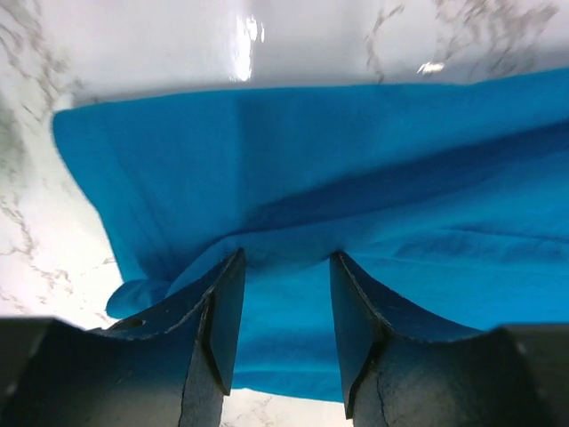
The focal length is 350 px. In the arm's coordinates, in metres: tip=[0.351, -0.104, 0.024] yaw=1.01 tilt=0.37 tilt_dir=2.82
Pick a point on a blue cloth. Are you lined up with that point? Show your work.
Blue cloth: at (356, 160)
Going straight down, the gripper lands at: (286, 253)
Gap right in the image ≈ 0.027 m
Gap up in the image ≈ 0.042 m
Image right, in the arm's axes = (cos(yaw), sin(yaw)) = (cos(1.01), sin(1.01)) = (0.532, 0.847)
Image up, in the arm's axes = (-sin(yaw), cos(yaw)) = (-0.847, 0.532)
Move = gap right · image right + gap up · image up = 0.027 · (0.532, 0.847) + 0.042 · (-0.847, 0.532) = (-0.021, 0.045) m
Target = tip + move = (0.351, -0.104) + (-0.021, 0.045) = (0.330, -0.059) m
Distance to move = √((-0.021)² + 0.045²) = 0.050 m
Lined up (within 0.02 m)? 0.050 ≥ 0.02, so no
